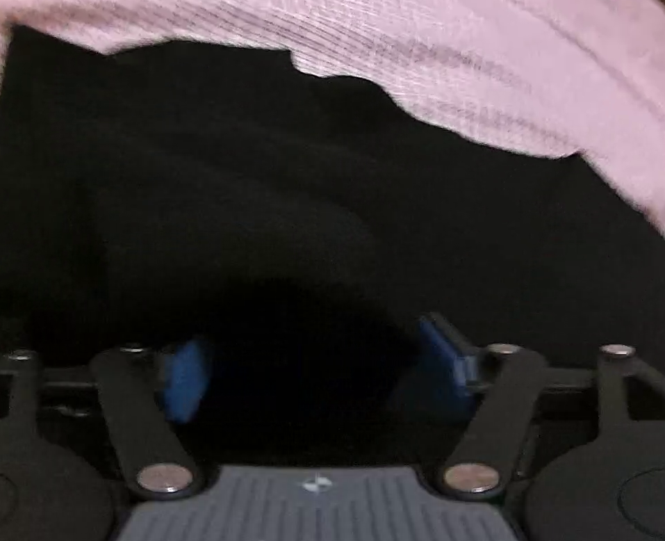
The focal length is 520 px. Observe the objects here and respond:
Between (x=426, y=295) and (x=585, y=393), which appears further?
(x=426, y=295)

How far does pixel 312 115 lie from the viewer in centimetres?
28.2

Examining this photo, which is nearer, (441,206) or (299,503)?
(299,503)

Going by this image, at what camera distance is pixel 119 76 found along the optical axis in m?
0.230

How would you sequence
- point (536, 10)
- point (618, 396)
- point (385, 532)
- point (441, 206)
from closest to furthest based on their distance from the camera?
point (385, 532) < point (618, 396) < point (441, 206) < point (536, 10)

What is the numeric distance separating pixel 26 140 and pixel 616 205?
0.379m

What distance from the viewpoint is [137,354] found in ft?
0.340

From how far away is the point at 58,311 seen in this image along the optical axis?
0.147 meters

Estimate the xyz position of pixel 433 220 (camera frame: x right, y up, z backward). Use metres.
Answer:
(0.050, 0.024, -0.256)

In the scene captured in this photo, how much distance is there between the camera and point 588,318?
25.3 centimetres

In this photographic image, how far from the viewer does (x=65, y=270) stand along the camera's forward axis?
0.507ft

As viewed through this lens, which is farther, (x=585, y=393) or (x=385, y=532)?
(x=585, y=393)

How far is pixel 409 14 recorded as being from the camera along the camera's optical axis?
0.459 metres

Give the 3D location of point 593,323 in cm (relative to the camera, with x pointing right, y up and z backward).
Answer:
(13.7, -3.1, -25.2)

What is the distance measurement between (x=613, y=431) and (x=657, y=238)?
14.00 inches

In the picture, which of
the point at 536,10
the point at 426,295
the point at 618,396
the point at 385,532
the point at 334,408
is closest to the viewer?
the point at 385,532

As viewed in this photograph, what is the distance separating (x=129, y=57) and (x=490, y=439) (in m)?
0.251

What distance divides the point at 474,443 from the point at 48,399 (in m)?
0.075

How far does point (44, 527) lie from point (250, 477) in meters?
0.028

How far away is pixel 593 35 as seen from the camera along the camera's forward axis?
75.5 centimetres

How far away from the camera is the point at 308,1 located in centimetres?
39.1

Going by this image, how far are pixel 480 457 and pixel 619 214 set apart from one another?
0.341m

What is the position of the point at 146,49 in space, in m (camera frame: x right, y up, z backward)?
(-0.102, 0.120, -0.258)
